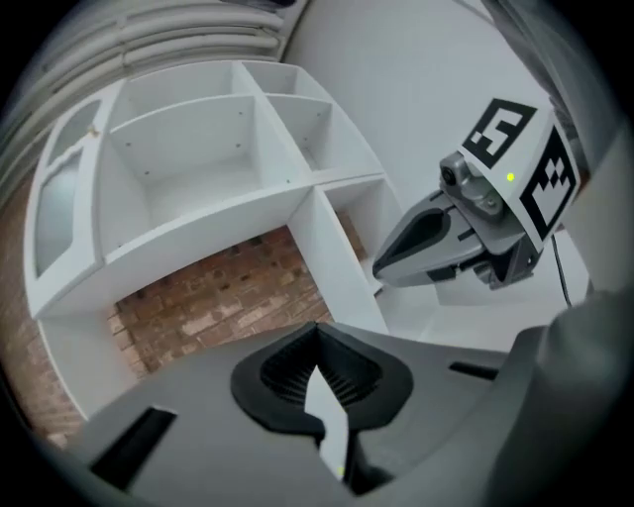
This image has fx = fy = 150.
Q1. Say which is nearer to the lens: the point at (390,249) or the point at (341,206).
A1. the point at (390,249)

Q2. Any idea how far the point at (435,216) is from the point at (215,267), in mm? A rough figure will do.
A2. 568 millimetres

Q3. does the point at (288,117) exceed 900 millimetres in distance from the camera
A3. no

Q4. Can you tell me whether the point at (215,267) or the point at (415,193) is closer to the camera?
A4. the point at (215,267)

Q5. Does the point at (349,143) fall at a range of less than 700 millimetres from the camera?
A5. yes

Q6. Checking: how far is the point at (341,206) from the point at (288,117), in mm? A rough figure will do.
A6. 371 millimetres

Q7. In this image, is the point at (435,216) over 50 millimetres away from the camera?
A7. yes

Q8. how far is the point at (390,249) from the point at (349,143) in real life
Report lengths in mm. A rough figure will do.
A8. 496 millimetres

